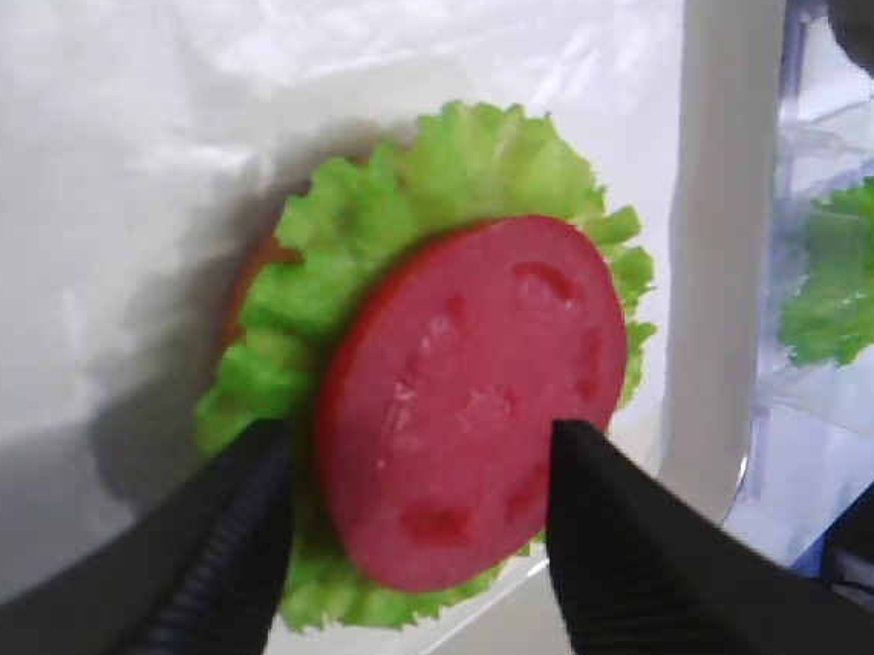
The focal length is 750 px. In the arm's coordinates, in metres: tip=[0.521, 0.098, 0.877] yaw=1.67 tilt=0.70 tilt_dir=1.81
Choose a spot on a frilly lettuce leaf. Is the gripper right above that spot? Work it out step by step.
Frilly lettuce leaf: pixel (343, 228)
Where the gripper would land: (354, 431)
Offset right in the picture ≈ 0.005 m
Offset up in the picture ≈ 0.036 m
Picture right, in the arm's axes = (cos(yaw), sin(yaw)) = (cos(1.67), sin(1.67)) = (-0.099, 0.995)
Picture up, in the arm's axes = (-sin(yaw), cos(yaw)) = (-0.995, -0.099)
Move = offset right * picture right + offset up * picture up = 0.005 * (-0.099, 0.995) + 0.036 * (-0.995, -0.099) = (-0.036, 0.001) m
New position = tip + move = (0.521, 0.098) + (-0.036, 0.001) = (0.485, 0.099) m
Distance to move = sqrt((-0.036)^2 + 0.001^2) = 0.036 m
Lined up (within 0.02 m)? 0.036 >= 0.02, so no
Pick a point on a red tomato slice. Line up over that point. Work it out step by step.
Red tomato slice: pixel (464, 398)
Where the gripper would land: (354, 431)
Offset right in the picture ≈ 0.026 m
Offset up in the picture ≈ -0.001 m
Picture right, in the arm's axes = (cos(yaw), sin(yaw)) = (cos(1.67), sin(1.67)) = (-0.099, 0.995)
Picture up, in the arm's axes = (-sin(yaw), cos(yaw)) = (-0.995, -0.099)
Move = offset right * picture right + offset up * picture up = 0.026 * (-0.099, 0.995) + (-0.001) * (-0.995, -0.099) = (-0.002, 0.026) m
New position = tip + move = (0.521, 0.098) + (-0.002, 0.026) = (0.519, 0.124) m
Distance to move = sqrt((-0.002)^2 + 0.026^2) = 0.026 m
Already lined up (within 0.02 m)? 0.026 >= 0.02, so no
